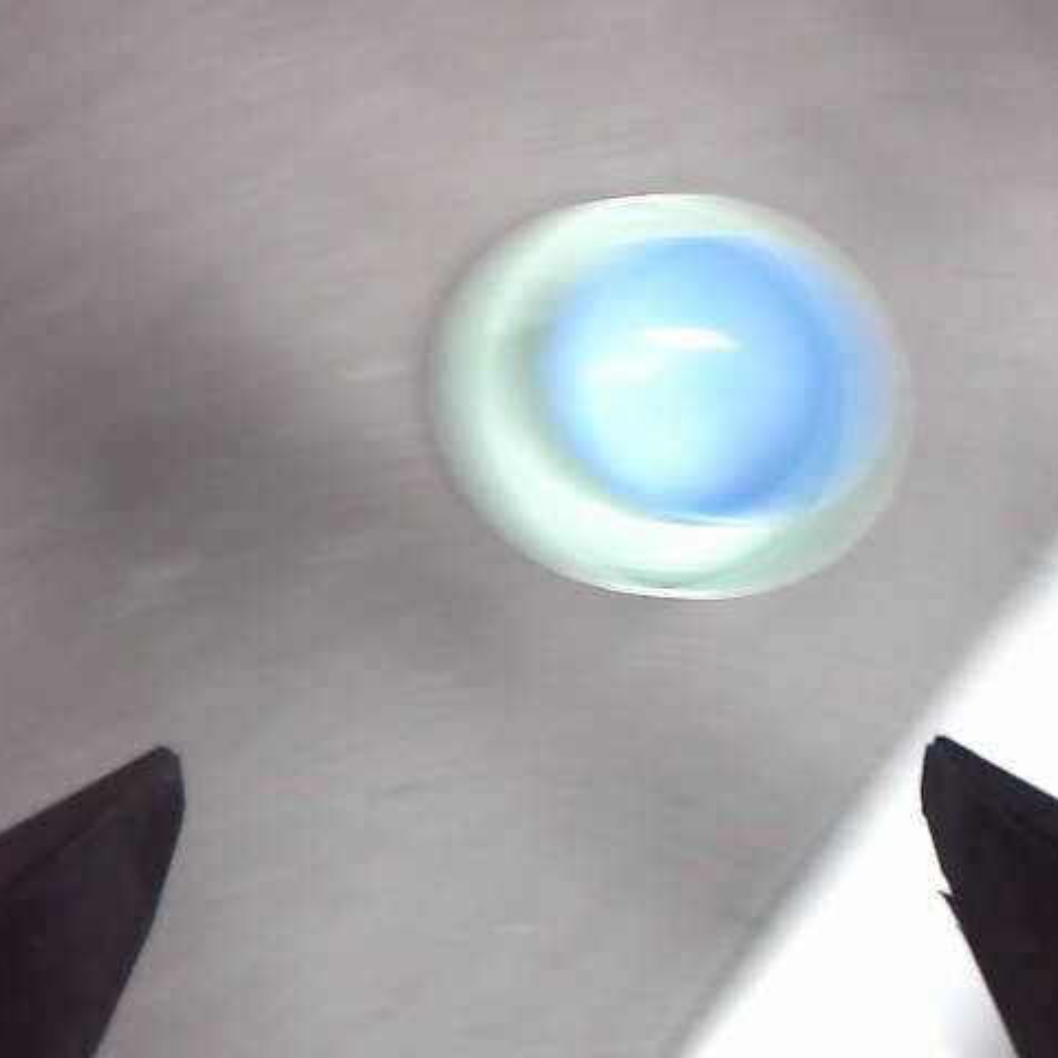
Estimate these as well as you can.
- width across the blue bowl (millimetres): 140
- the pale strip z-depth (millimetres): 464
